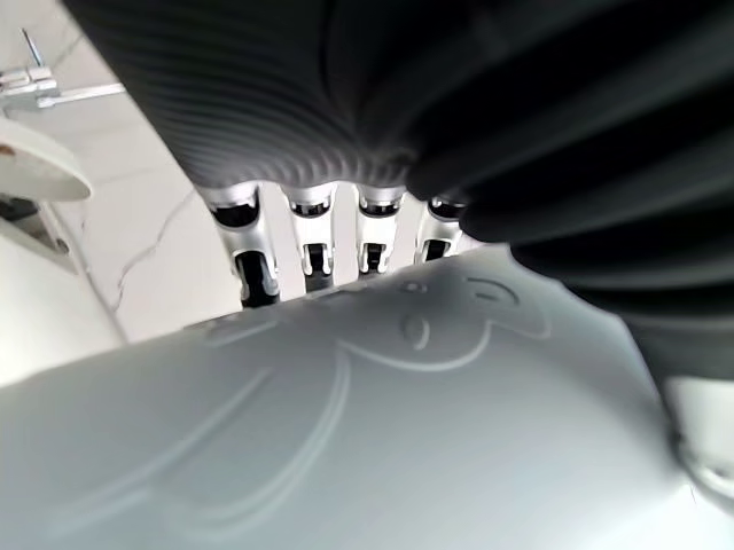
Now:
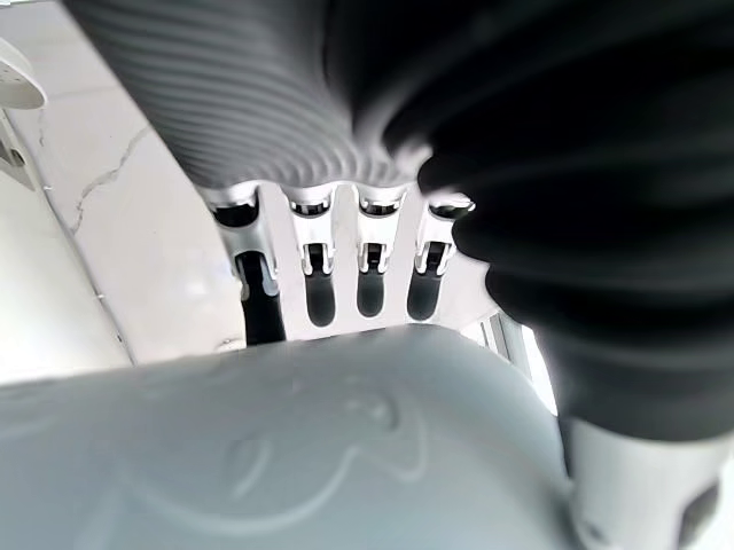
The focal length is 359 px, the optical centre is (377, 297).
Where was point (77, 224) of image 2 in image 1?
[118, 300]
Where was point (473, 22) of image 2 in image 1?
on the gripper
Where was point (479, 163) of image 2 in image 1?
on the gripper
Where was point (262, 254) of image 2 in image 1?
on the gripper
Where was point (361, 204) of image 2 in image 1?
on the gripper
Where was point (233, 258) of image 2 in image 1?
on the gripper
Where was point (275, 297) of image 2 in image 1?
on the gripper
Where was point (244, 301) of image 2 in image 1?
on the gripper
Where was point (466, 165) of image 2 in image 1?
on the gripper
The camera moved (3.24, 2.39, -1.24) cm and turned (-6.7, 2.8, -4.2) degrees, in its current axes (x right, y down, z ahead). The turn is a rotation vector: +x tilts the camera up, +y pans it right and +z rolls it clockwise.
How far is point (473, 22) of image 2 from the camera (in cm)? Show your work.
In image 1: it moves with the camera, so can't triangulate
Depth ≈ 4.4 cm
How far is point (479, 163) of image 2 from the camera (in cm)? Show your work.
In image 1: it moves with the camera, so can't triangulate
Depth ≈ 6.0 cm
